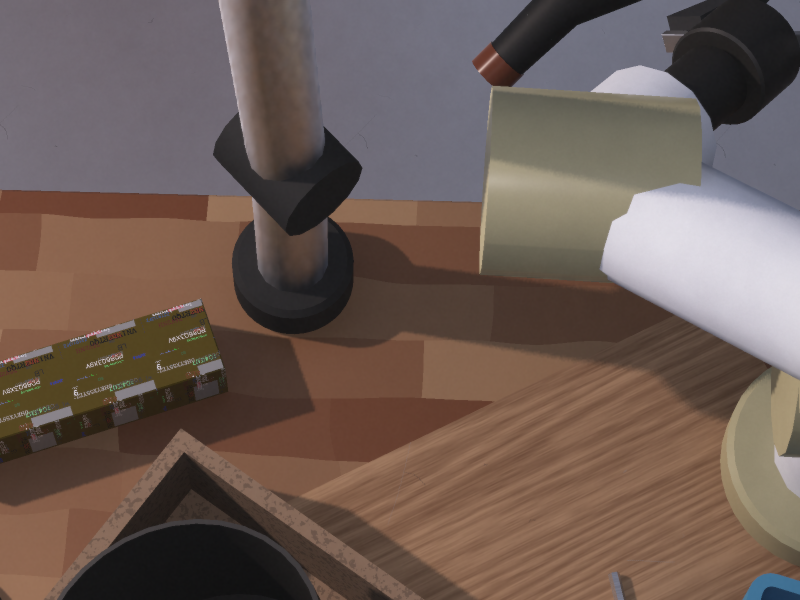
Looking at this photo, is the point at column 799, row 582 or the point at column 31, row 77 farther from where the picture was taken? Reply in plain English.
My answer is the point at column 31, row 77.
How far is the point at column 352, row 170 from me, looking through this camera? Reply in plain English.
That's 139 centimeters.
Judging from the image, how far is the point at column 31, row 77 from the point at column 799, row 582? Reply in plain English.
Best guess: 111 centimeters.
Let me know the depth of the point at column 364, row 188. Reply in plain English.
Roughly 225 centimeters from the viewpoint.
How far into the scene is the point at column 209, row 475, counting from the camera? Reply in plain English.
Approximately 145 centimeters.
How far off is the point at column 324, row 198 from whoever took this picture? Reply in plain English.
Roughly 139 centimeters.
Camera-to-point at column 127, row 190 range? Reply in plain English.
About 224 centimeters.
